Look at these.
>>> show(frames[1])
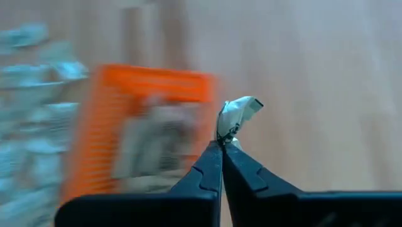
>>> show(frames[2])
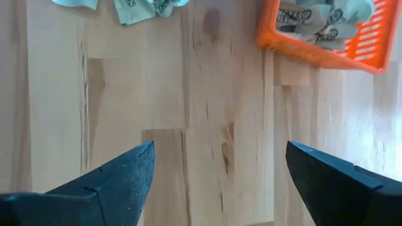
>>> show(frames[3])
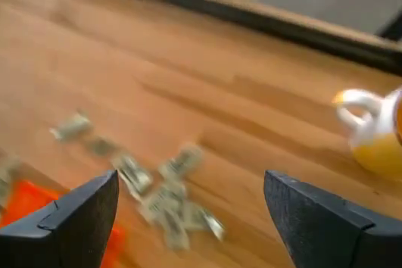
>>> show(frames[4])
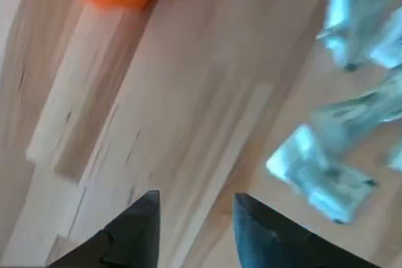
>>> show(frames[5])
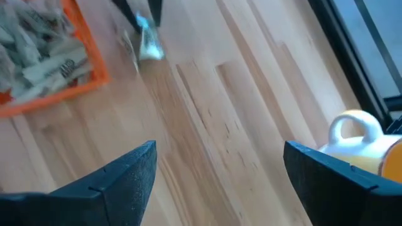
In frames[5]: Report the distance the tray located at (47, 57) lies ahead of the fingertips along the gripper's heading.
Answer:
13.1 centimeters more.
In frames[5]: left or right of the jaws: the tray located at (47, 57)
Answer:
Left, no doubt.
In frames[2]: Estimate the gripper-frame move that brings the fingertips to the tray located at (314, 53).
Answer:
To get to the tray located at (314, 53): 8.4 centimeters right, 4.3 centimeters up and 8.5 centimeters forward.
